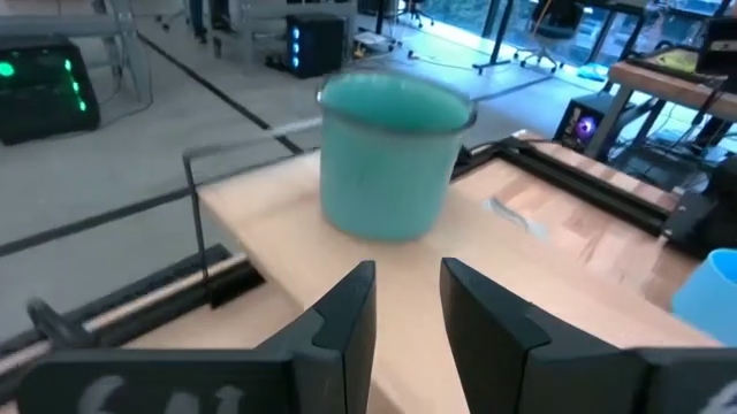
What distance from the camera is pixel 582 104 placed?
252.9 centimetres

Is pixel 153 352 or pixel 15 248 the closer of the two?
pixel 153 352

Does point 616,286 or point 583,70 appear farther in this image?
point 583,70

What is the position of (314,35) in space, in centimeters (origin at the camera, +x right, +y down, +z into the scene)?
(-50.9, -157.5, 331.5)

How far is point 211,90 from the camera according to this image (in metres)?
2.97

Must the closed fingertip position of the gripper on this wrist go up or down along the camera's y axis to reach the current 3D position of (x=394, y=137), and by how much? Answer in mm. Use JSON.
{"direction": "up", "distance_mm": 64}

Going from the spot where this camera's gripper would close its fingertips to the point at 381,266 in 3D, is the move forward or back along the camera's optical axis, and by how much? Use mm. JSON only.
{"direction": "forward", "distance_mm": 155}

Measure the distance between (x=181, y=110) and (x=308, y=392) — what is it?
9.688 feet

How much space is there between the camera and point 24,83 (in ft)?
6.38

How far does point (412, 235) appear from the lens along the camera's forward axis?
28.5 cm

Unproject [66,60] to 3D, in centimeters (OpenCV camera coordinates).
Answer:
(-168.3, -83.3, 203.2)

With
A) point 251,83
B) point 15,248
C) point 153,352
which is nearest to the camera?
point 153,352

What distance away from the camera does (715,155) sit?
2608 millimetres

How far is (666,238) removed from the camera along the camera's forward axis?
0.59 meters

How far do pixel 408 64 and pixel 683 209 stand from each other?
3652mm

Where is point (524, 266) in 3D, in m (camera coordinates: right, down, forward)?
(0.116, 0.042, 0.284)

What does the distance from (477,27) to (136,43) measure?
12.304ft

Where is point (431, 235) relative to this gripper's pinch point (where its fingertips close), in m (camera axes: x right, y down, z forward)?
(0.037, 0.000, 0.191)

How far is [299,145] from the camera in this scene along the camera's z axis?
2437 mm

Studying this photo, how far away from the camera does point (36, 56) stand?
76.29 inches

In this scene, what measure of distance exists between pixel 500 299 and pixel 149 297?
1.285 feet

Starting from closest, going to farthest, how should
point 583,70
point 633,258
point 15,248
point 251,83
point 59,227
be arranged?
point 633,258 → point 15,248 → point 59,227 → point 251,83 → point 583,70

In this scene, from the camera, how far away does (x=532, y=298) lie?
258mm

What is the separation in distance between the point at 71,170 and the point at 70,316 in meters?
2.02

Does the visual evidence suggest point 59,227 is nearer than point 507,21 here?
Yes

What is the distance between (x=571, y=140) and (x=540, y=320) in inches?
116.23

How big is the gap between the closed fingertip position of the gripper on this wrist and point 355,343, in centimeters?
4.5
